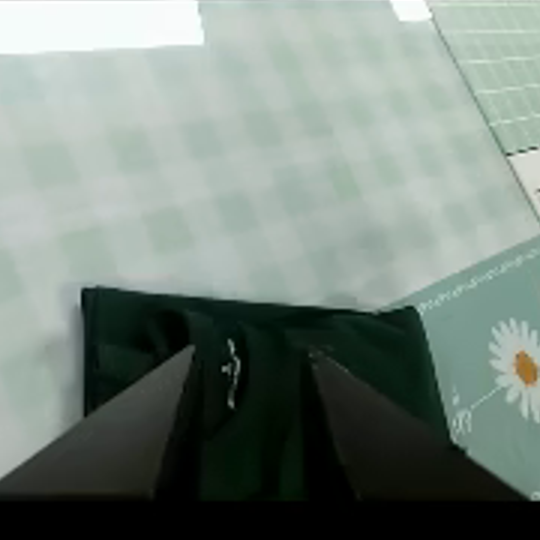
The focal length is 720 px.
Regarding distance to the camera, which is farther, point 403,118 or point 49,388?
point 403,118

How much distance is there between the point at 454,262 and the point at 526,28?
53.3cm

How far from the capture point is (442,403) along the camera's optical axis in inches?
28.04

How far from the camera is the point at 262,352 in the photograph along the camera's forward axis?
597 mm

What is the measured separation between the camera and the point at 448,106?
0.923m

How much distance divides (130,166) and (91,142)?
0.037 meters

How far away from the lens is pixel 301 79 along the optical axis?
778 millimetres

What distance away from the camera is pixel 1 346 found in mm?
493

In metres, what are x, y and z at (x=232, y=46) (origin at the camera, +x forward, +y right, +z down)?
(0.737, -0.038, -0.230)

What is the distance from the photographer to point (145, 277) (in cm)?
57.7

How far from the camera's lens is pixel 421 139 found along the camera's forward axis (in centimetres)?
86.1

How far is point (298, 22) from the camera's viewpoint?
2.666 ft

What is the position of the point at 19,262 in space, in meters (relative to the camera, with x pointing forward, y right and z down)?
(0.522, -0.182, -0.005)

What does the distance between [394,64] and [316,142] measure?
0.684 feet

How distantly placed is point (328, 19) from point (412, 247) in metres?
0.293

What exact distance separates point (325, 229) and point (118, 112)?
0.748 feet

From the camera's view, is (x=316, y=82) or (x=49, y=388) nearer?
(x=49, y=388)

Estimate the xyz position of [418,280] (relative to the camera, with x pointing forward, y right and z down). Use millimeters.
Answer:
(762, 156, 11)

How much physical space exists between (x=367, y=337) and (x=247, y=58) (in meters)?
0.312

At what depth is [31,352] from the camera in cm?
50.3

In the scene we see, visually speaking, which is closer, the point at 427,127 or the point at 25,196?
the point at 25,196
